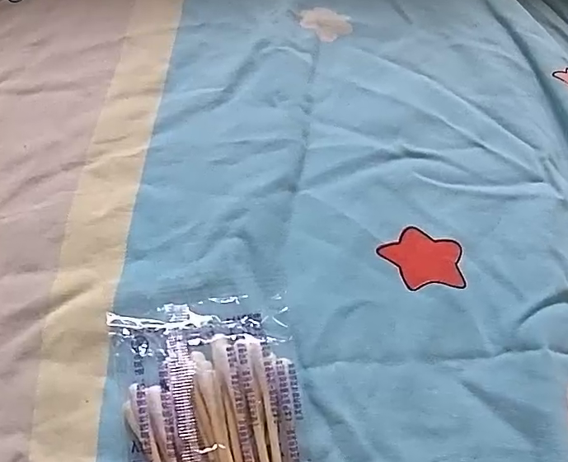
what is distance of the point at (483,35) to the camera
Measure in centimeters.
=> 26 centimeters.
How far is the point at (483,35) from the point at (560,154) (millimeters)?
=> They're about 88 millimeters apart.
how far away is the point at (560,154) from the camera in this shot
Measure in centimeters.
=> That's 22 centimeters.
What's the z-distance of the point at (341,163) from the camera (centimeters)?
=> 21 centimeters from the camera.
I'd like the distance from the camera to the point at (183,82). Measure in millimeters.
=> 231 millimeters, roughly.
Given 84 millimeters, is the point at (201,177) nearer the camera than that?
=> No.
